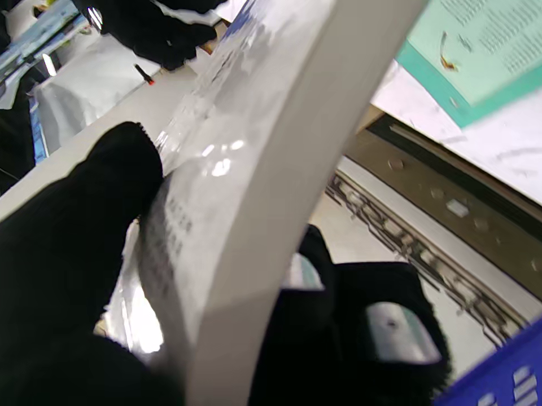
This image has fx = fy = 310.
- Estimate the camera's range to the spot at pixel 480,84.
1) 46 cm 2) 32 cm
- 2)
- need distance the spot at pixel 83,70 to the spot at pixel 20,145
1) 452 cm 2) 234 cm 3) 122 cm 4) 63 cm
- 2)
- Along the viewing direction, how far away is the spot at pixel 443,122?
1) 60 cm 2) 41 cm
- 2)
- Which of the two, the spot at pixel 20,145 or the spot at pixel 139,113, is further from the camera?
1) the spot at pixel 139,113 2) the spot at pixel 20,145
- 2)
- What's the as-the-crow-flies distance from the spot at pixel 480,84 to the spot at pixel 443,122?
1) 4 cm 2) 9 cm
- 2)
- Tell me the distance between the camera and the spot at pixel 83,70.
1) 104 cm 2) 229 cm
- 2)
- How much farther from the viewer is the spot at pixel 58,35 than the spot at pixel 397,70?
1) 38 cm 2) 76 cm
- 2)
